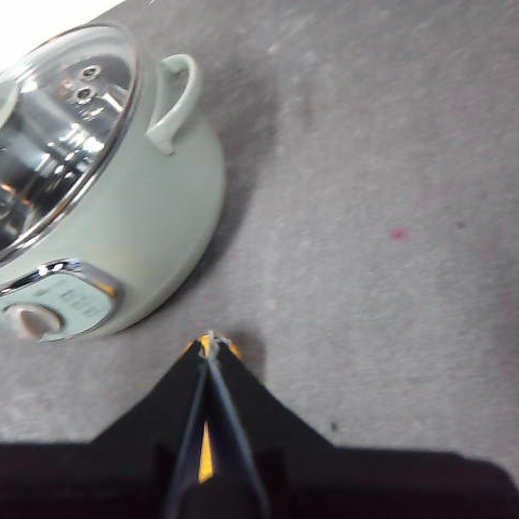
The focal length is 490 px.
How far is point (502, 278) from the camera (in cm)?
28.0
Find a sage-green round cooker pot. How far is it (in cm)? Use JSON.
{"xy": [68, 204], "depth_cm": 30.5}
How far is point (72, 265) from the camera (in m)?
0.322
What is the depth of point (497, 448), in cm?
24.4
